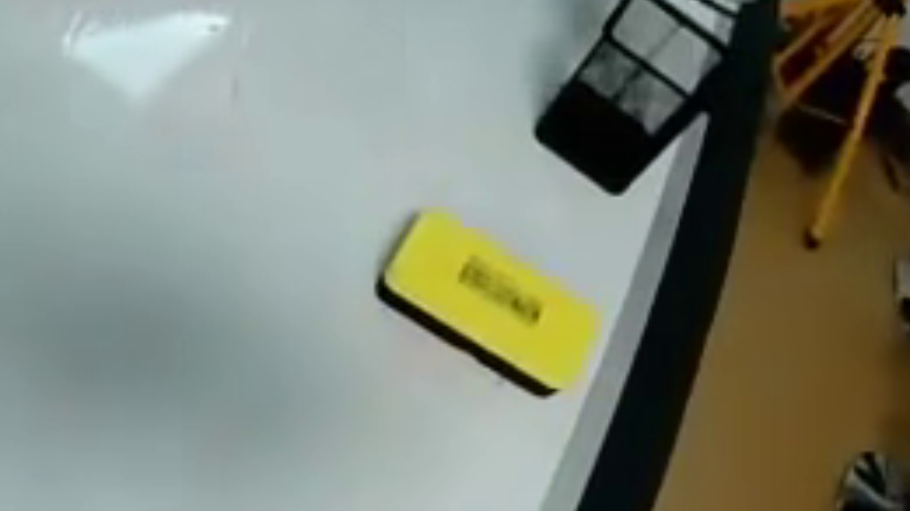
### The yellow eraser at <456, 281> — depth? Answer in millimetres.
approximately 365 mm

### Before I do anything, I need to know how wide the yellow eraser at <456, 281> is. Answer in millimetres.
approximately 53 mm

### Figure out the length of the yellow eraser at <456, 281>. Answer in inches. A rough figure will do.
approximately 4 in

